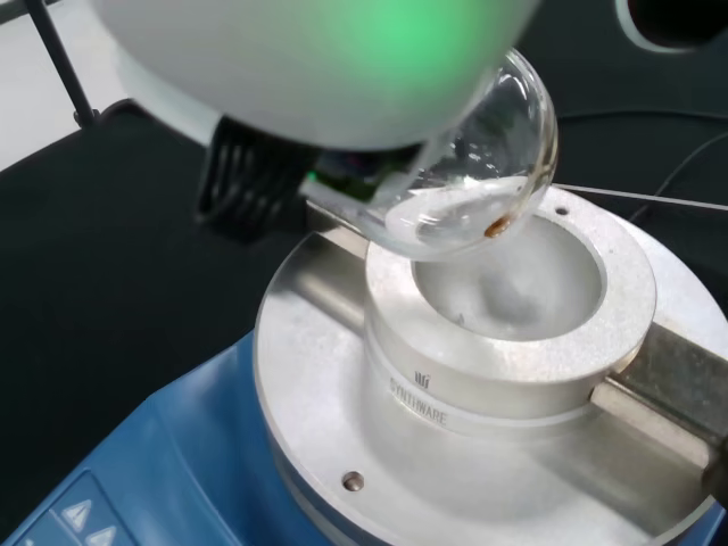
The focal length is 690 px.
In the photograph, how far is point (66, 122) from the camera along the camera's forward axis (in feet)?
5.577

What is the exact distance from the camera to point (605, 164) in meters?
0.418

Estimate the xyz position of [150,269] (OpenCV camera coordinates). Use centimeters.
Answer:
(-10.9, -0.3, 35.2)

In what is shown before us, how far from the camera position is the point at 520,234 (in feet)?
0.686

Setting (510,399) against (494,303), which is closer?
(510,399)

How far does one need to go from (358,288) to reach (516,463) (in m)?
0.073

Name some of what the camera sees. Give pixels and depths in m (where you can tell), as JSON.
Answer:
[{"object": "grey metal block", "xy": [513, 329], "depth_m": 0.204}, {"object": "clear round-bottom flask", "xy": [477, 160]}]

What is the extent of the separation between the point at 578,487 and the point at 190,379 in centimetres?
12.7

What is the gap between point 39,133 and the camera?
1670 millimetres

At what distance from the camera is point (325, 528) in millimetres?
185

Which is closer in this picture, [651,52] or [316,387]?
[316,387]

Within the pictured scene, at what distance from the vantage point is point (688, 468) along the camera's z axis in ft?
0.581

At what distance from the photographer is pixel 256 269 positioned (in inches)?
13.86

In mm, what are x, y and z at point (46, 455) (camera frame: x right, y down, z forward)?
(-128, 73, 280)

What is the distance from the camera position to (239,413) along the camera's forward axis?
8.92 inches

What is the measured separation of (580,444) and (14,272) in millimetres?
291

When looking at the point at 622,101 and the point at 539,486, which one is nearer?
the point at 539,486

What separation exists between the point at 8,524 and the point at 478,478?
0.186 meters
